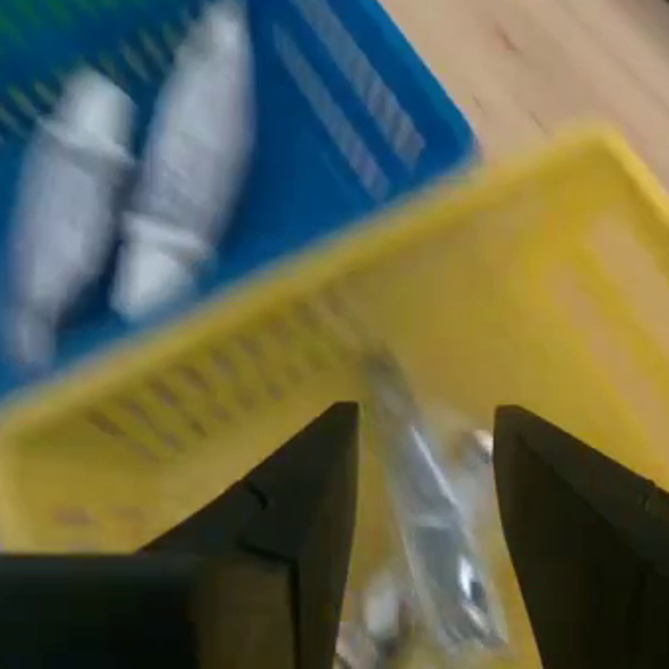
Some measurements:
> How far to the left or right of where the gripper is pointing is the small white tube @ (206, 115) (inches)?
Left: 2.3 inches
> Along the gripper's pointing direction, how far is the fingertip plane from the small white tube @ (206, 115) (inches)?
About 3.6 inches
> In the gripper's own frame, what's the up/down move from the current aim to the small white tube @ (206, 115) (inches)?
Up: 1.8 inches
